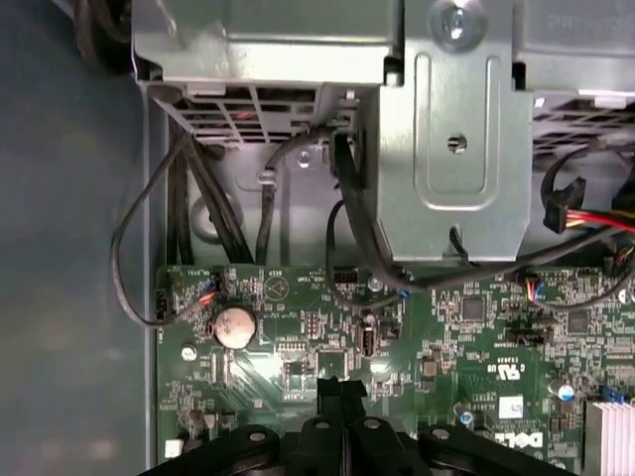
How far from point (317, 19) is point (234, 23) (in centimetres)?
2.5

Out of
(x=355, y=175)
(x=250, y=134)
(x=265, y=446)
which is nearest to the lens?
(x=265, y=446)

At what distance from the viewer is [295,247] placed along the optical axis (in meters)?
0.213

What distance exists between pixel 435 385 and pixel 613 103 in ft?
0.483

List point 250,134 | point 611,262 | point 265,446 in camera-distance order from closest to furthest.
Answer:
1. point 265,446
2. point 250,134
3. point 611,262

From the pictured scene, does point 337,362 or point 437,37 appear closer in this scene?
point 437,37

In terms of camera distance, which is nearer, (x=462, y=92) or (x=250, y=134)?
(x=462, y=92)

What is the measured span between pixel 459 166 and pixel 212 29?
0.084 m

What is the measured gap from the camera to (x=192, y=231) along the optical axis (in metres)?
0.212

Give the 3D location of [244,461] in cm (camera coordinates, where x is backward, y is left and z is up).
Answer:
(-9.5, 1.8, -5.3)

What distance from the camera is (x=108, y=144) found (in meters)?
0.152

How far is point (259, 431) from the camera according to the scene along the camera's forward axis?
0.105 metres

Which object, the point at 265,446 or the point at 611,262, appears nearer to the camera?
the point at 265,446

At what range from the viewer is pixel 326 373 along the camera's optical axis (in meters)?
0.202

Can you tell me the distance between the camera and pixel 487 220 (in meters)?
0.120

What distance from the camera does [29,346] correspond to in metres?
0.106

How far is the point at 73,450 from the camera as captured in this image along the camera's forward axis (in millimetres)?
129

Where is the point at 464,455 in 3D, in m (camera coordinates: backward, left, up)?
(-0.098, -0.037, -0.053)

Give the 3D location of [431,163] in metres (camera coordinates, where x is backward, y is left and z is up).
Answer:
(-0.118, -0.034, 0.024)

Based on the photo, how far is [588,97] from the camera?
0.414 feet

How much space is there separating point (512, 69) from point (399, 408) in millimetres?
164

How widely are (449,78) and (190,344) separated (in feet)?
0.543

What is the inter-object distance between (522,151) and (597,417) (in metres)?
0.167
